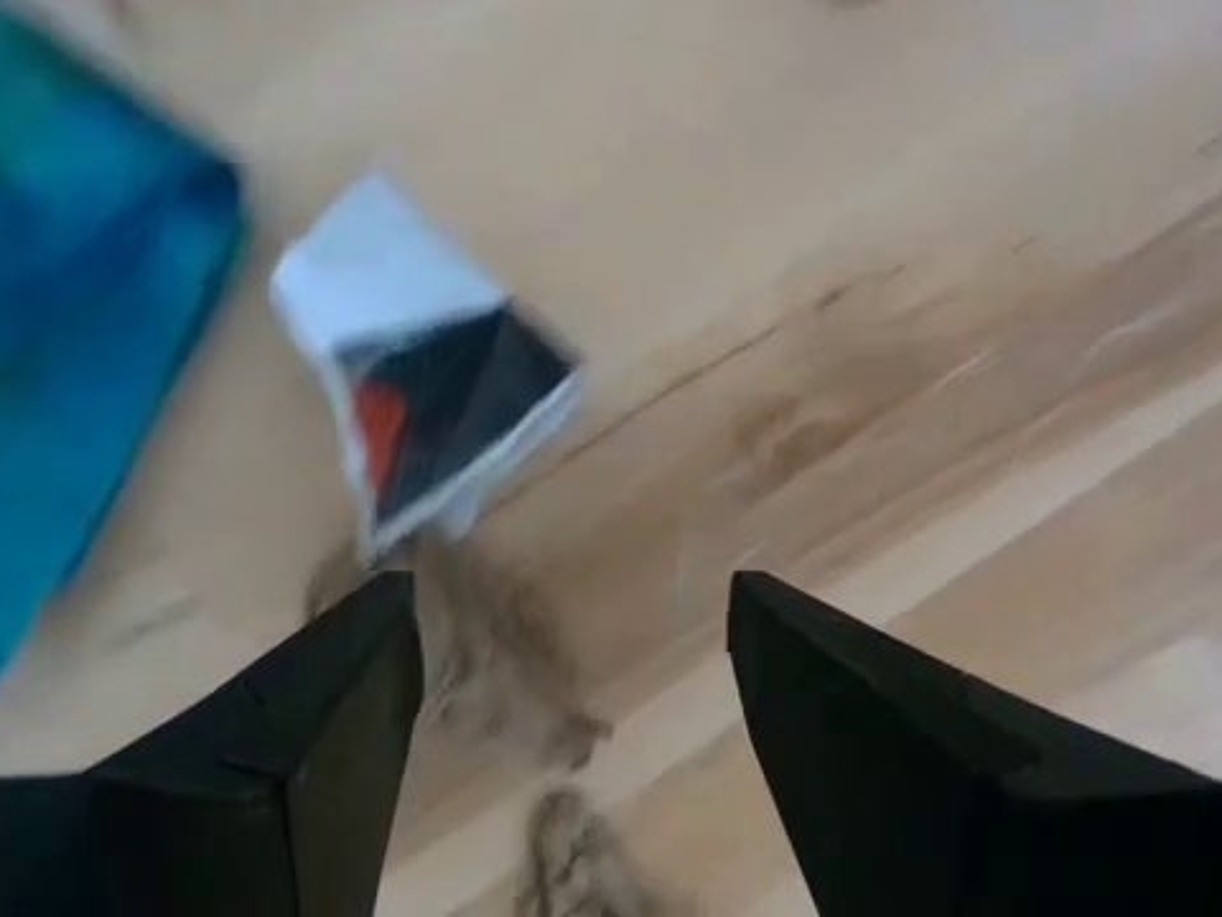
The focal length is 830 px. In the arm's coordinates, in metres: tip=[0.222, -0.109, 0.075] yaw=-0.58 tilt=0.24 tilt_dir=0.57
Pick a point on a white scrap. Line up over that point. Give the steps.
White scrap: pixel (418, 357)
Spot straight below the gripper: (512, 501)
Gap right in the picture ≈ -0.021 m
Gap up in the picture ≈ 0.034 m
Picture right, in the arm's axes = (cos(yaw), sin(yaw)) = (cos(-0.58), sin(-0.58)) = (0.836, -0.548)
Picture up, in the arm's axes = (-sin(yaw), cos(yaw)) = (0.548, 0.836)
Move = gap right · picture right + gap up · picture up = -0.021 · (0.836, -0.548) + 0.034 · (0.548, 0.836) = (0.001, 0.040) m
Goal = tip + move = (0.222, -0.109) + (0.001, 0.040) = (0.223, -0.069) m
Distance to move = √(0.001² + 0.040²) = 0.040 m
Lined up before the move (within 0.02 m)? 0.040 ≥ 0.02, so no
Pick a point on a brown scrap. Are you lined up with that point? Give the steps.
Brown scrap: pixel (497, 668)
Spot straight below the gripper: (512, 501)
Gap right in the picture ≈ -0.004 m
Gap up in the picture ≈ -0.042 m
Picture right, in the arm's axes = (cos(yaw), sin(yaw)) = (cos(-0.58), sin(-0.58)) = (0.836, -0.548)
Picture up, in the arm's axes = (-sin(yaw), cos(yaw)) = (0.548, 0.836)
Move = gap right · picture right + gap up · picture up = -0.004 · (0.836, -0.548) + (-0.042) · (0.548, 0.836) = (-0.026, -0.033) m
Goal = tip + move = (0.222, -0.109) + (-0.026, -0.033) = (0.196, -0.142) m
Distance to move = √((-0.026)² + (-0.033)²) = 0.042 m
Lined up (within 0.02 m)? 0.042 ≥ 0.02, so no
